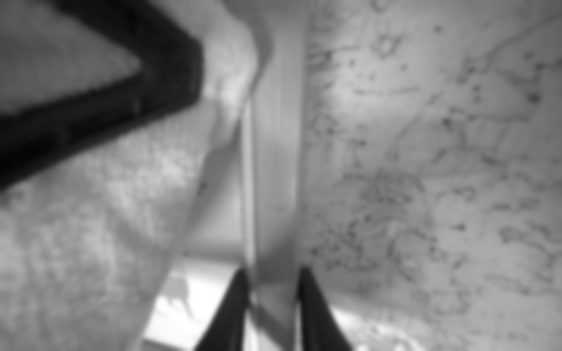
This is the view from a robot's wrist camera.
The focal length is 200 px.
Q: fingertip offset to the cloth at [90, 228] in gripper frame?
left: 45 mm, up: 55 mm, back: 26 mm
